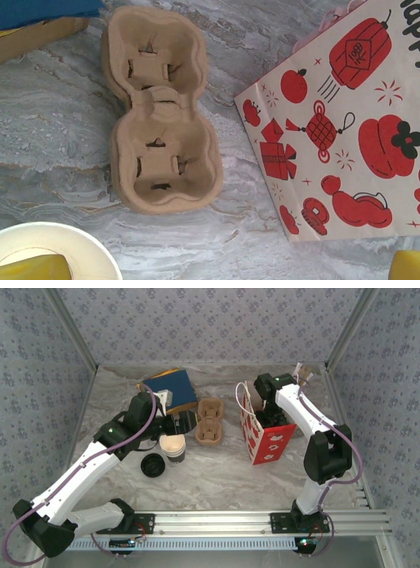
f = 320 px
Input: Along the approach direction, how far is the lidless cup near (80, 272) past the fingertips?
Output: ~0.107 meters
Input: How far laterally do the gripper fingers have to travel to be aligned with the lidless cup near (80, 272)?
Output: left 0.110 meters
